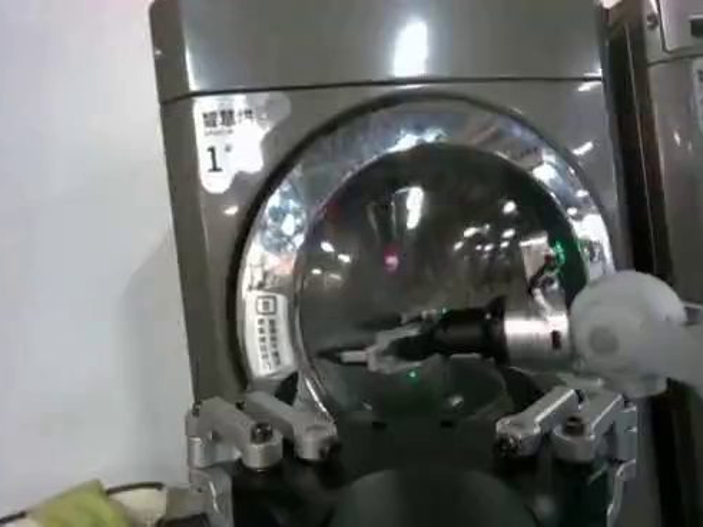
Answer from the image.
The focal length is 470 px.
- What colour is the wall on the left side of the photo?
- The wall on the left is white.
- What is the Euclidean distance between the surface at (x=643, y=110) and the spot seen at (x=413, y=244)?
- ~45.3 centimetres
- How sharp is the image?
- Slightly blurry and low resolution
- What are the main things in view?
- Dryer with round door, robot arm, gripper jaws, stickers, wall, yellow-green item
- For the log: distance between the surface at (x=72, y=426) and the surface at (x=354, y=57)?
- ~115.7 centimetres
